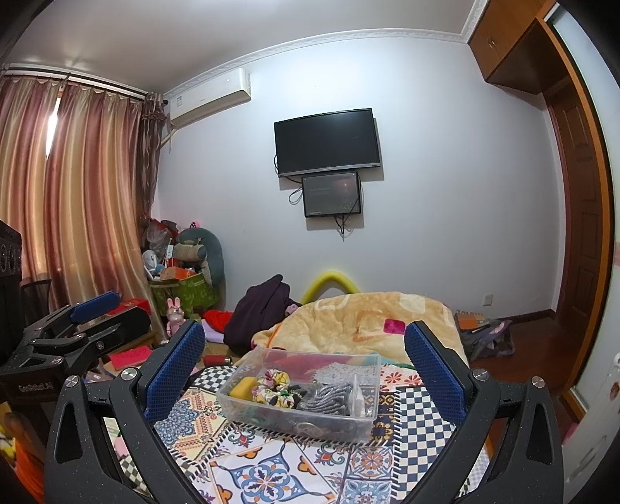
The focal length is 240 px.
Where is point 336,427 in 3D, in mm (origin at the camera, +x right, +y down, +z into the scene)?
(48, 244, 277)

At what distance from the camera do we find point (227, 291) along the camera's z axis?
2.038m

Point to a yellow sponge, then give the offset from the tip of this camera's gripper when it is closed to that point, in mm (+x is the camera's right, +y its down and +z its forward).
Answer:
(242,387), offset (-107, 190, 237)

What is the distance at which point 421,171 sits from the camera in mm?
1455

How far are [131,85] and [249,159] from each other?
61.17 inches

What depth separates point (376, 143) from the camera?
4.725 feet

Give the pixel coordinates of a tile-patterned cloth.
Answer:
(271, 473)

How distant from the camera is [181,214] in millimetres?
2024

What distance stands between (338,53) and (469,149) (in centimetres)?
126.9

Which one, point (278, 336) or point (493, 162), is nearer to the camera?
point (278, 336)

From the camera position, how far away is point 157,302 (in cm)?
166.9

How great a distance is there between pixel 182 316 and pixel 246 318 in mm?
409

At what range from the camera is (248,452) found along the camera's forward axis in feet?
0.911

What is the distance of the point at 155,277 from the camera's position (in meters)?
1.663

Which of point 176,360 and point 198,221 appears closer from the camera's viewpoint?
point 176,360

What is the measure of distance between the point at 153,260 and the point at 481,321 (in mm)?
2613

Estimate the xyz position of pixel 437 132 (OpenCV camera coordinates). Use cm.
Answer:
(96.2, -89.5, 135.7)

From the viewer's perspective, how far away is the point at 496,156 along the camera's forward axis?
49.06 inches

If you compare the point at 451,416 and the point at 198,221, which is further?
the point at 198,221
